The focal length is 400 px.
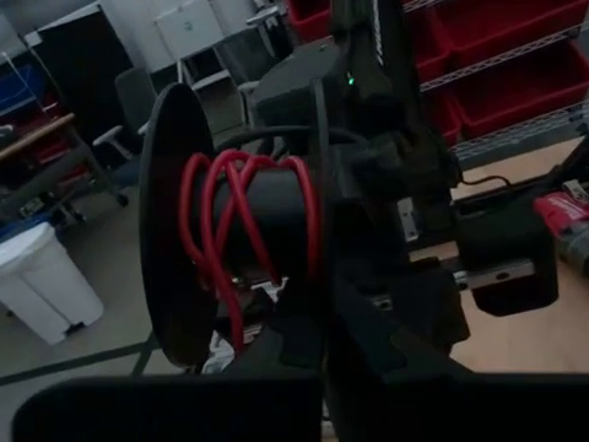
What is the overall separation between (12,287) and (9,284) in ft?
0.10

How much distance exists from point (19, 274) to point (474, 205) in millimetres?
2333

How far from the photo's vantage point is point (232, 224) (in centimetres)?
11.2

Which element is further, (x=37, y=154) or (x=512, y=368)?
(x=37, y=154)

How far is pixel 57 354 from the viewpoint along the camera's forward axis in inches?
89.34

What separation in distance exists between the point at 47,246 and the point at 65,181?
196.1cm

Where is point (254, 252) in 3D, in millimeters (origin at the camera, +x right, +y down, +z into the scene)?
(-11, 9, 112)

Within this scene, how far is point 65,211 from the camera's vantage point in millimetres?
3948

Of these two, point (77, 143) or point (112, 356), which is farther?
point (77, 143)

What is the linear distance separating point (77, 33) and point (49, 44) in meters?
0.30

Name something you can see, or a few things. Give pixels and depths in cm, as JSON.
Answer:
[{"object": "black spool", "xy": [173, 240], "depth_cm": 11.0}]

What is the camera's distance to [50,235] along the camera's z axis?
221.0 centimetres

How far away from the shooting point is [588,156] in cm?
49.9

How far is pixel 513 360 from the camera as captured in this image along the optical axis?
1.304 ft

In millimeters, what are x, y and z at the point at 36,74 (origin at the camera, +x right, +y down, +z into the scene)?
(-2712, -1539, 4122)

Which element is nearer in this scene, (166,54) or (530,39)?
(530,39)

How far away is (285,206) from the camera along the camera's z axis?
0.11 meters

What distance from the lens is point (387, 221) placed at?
0.705 feet
